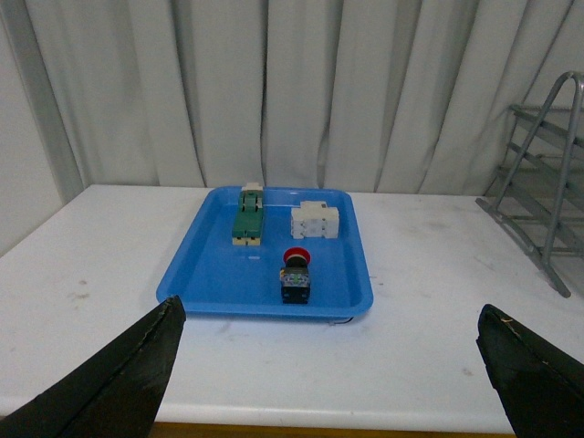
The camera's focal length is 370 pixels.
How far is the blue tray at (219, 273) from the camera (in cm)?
52.4
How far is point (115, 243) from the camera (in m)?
0.587
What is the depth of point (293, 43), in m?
0.585
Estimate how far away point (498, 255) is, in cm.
56.5
